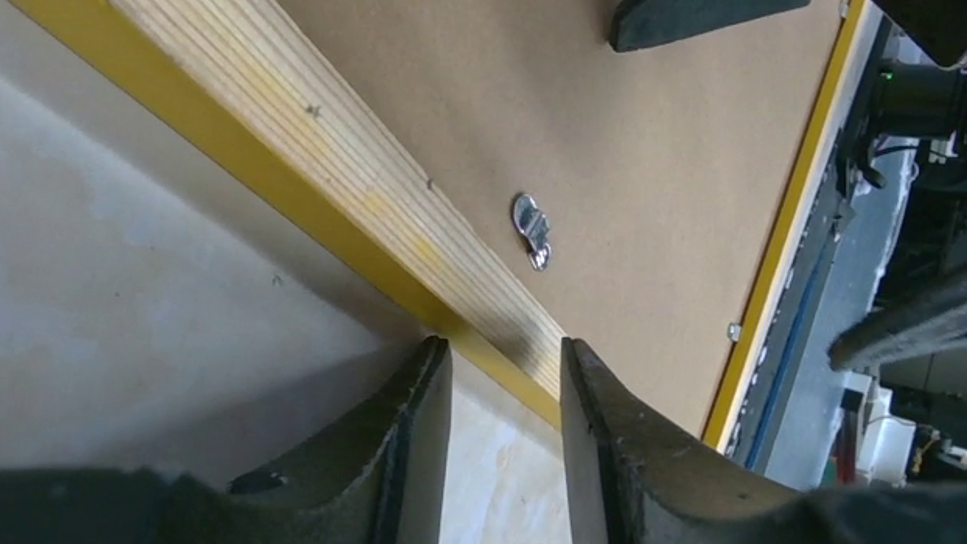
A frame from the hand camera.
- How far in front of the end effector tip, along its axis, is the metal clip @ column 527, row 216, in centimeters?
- around 2.8 cm
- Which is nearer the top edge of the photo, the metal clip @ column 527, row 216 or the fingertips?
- the metal clip @ column 527, row 216
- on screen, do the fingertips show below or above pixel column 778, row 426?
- above
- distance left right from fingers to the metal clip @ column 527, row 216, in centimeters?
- right by 0.5 cm
